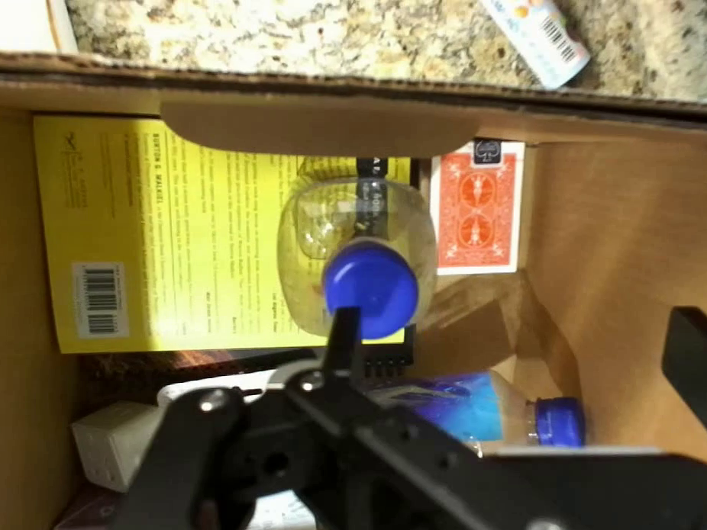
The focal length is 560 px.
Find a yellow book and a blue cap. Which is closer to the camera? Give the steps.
Yellow book: pixel (160, 204), depth ≈ 32.5 cm
Blue cap: pixel (367, 277), depth ≈ 17.9 cm
Comparison: 17.9 < 32.5
Closer: blue cap
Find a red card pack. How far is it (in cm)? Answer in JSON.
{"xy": [476, 174], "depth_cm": 38.4}
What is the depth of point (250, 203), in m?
0.335
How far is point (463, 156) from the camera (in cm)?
37.9
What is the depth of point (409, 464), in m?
0.085
